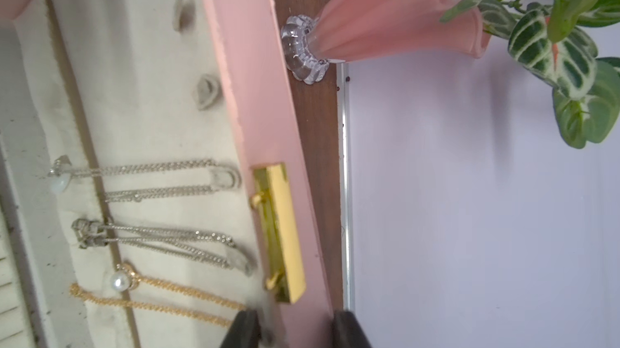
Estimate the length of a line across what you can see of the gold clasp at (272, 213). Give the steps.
True span ≈ 3.5 cm
Opposite edges: (264, 165), (288, 302)
Apparent span = √((288 − 264)² + (302 − 165)²) = 139 px
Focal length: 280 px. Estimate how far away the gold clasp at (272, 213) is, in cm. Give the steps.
Distance from the camera = focal length × true span / apparent span = 280 × 3.5 / 139 = 7.1 cm
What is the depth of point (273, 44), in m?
0.083
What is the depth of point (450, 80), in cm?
33.4
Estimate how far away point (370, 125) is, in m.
0.410
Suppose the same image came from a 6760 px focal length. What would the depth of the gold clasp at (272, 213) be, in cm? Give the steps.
Distance from the camera = focal length × true span / apparent span = 6760 × 3.5 / 139 = 170.2 cm
